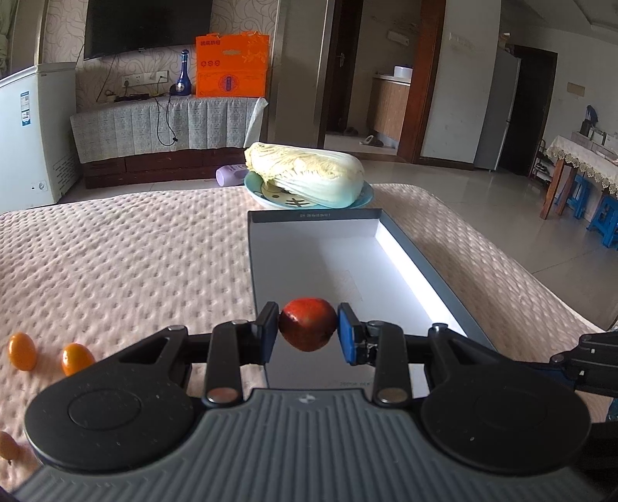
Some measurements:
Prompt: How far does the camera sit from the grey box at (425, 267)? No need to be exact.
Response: That's 28 centimeters.

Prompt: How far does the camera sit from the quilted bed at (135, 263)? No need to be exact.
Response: That's 29 centimeters.

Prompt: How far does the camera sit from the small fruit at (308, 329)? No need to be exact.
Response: That's 13 centimeters.

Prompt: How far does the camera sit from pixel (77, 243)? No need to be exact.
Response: That's 30 centimeters.

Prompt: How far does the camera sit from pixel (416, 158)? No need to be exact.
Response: That's 255 centimeters.

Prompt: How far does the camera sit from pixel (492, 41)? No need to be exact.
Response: That's 193 centimeters.

